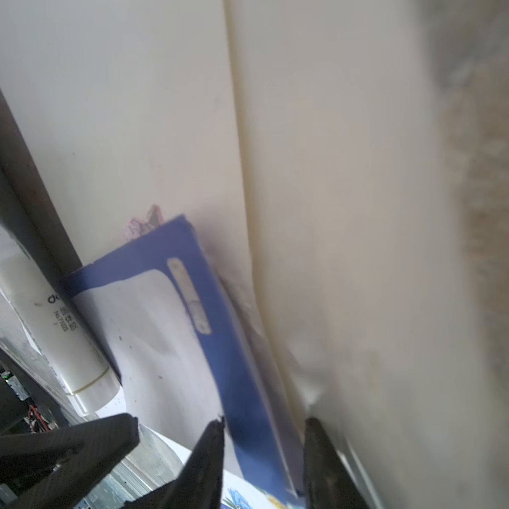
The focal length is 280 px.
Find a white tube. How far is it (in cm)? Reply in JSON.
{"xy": [78, 364], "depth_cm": 16.7}
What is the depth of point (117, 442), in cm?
9.4
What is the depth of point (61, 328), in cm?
16.1
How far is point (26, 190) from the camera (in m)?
0.14
